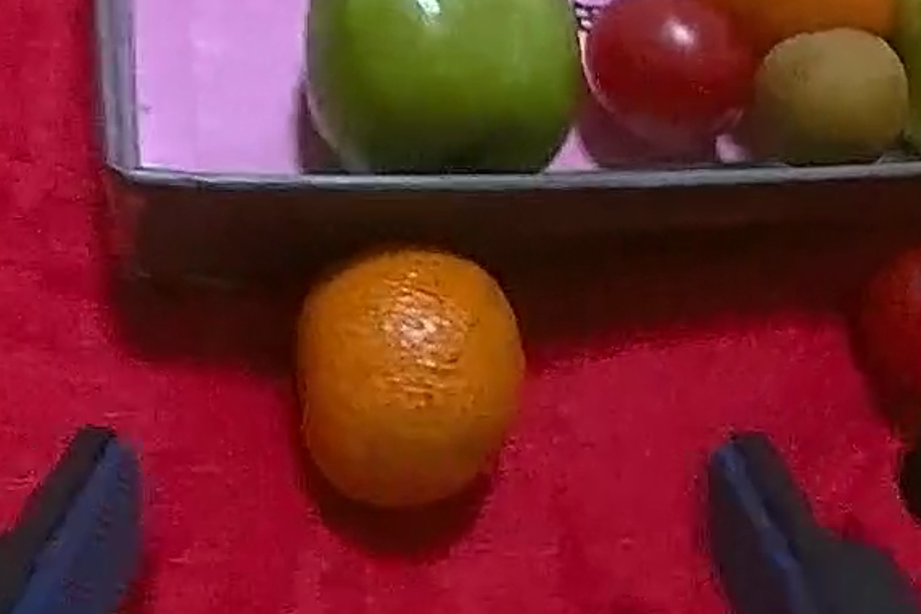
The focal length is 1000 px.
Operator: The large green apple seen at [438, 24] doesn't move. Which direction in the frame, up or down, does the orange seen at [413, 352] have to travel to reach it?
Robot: up
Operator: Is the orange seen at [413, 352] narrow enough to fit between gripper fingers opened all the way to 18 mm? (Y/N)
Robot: N.
